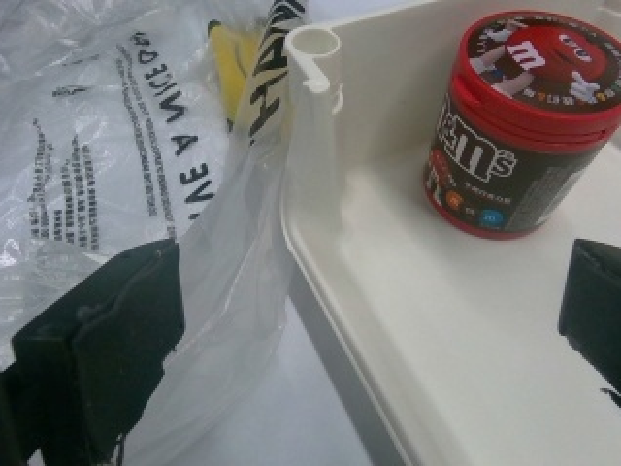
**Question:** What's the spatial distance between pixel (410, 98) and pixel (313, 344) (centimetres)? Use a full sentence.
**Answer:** From pixel (410, 98) to pixel (313, 344) it is 11.7cm.

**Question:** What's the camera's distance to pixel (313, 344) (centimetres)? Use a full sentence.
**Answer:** The depth of pixel (313, 344) is 16.5cm.

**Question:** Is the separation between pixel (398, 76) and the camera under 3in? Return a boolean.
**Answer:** False

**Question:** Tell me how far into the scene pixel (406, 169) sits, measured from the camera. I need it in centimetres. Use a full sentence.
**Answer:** Pixel (406, 169) has a depth from the camera of 21.2cm.

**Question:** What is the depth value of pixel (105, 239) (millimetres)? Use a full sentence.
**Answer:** From the lens, pixel (105, 239) is about 193mm away.

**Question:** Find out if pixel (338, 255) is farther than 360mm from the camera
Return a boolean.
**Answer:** False

